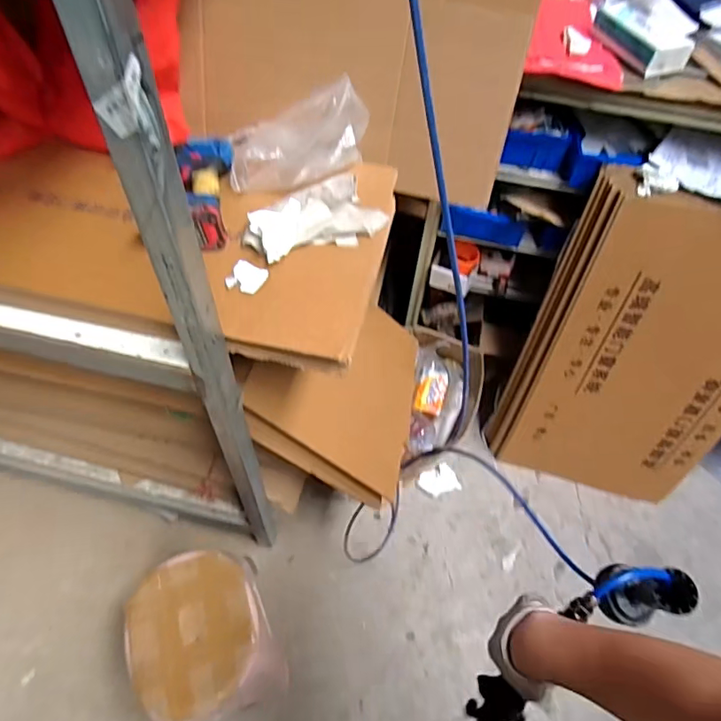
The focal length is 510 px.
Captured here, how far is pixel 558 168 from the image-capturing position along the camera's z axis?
1.094m

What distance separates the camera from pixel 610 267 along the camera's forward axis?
41.87 inches

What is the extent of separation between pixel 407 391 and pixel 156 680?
80.7 centimetres

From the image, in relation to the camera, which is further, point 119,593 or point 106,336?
point 119,593

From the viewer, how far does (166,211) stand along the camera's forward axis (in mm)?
503

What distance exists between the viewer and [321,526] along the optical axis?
1493mm

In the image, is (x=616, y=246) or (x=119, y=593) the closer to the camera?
(x=616, y=246)

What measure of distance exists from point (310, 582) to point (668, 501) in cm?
110.4

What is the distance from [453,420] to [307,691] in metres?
0.774

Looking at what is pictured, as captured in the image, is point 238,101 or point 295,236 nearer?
point 295,236

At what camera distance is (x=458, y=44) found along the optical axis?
0.880m

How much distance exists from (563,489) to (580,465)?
4.00 inches

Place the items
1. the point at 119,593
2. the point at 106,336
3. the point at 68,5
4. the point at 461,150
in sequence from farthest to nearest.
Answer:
the point at 119,593 > the point at 461,150 > the point at 106,336 > the point at 68,5

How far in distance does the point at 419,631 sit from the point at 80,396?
3.400 feet

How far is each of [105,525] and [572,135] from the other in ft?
4.975

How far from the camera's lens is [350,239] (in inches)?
32.63

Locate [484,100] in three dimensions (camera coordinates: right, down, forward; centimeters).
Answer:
(22.8, -47.7, 89.9)

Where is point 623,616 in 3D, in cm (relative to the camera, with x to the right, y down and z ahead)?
(32.3, 31.2, 64.6)

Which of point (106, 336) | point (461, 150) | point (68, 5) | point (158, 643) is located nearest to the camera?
point (68, 5)

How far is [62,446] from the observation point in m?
1.403

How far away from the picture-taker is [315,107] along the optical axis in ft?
2.748

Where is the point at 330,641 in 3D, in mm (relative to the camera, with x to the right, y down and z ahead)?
(-74, 705, 1342)

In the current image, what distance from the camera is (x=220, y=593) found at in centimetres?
114.6
